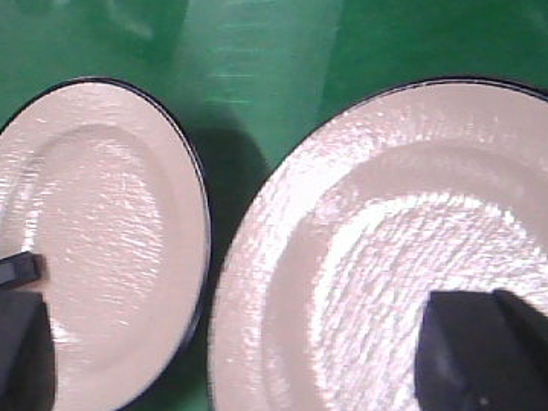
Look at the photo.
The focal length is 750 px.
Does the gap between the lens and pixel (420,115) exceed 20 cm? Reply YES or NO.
YES
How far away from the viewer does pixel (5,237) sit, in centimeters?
Estimated at 54.5 cm.
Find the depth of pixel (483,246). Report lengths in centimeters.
I'd estimate 33.9 cm.
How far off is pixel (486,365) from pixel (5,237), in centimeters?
It's about 49.8 cm.
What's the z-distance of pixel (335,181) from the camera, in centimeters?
Roughly 39.0 cm from the viewpoint.
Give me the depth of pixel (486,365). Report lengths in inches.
The camera is 3.9 in from pixel (486,365).
